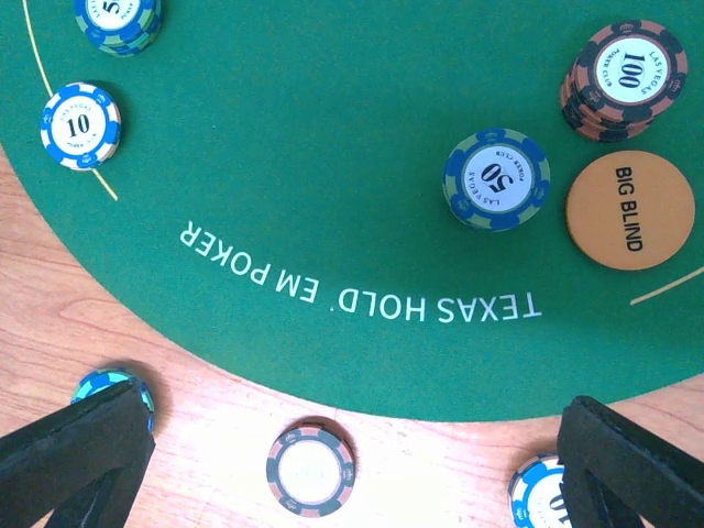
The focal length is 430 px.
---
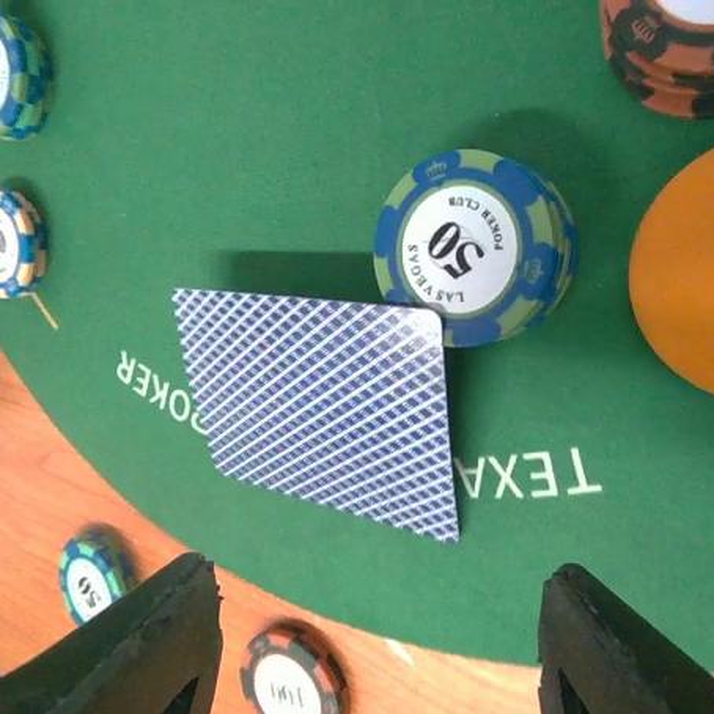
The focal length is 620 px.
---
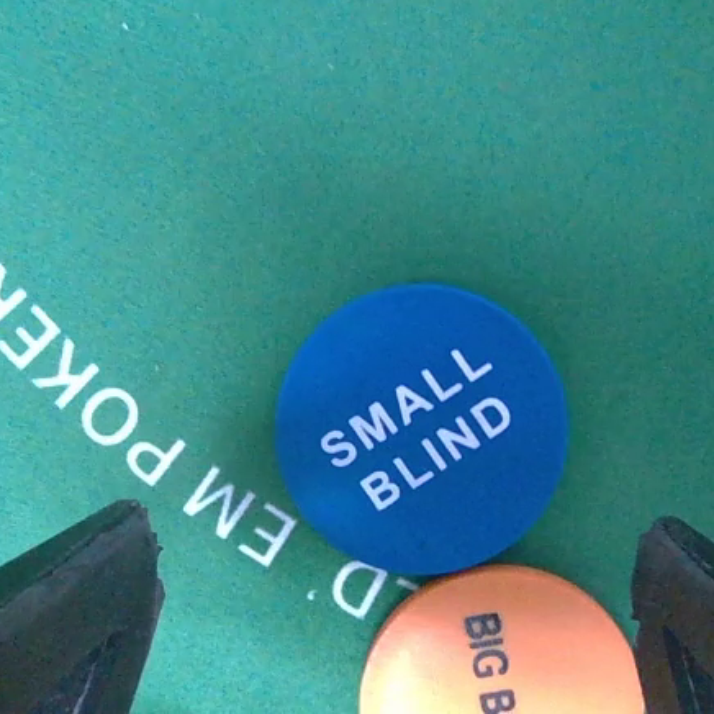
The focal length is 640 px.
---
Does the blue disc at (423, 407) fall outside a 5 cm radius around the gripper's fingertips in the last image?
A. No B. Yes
A
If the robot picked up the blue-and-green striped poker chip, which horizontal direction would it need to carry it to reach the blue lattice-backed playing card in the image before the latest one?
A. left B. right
A
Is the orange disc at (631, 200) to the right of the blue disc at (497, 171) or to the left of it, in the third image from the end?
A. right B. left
A
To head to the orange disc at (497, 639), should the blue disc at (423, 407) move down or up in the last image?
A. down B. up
A
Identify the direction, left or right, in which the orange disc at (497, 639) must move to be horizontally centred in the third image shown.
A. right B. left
B
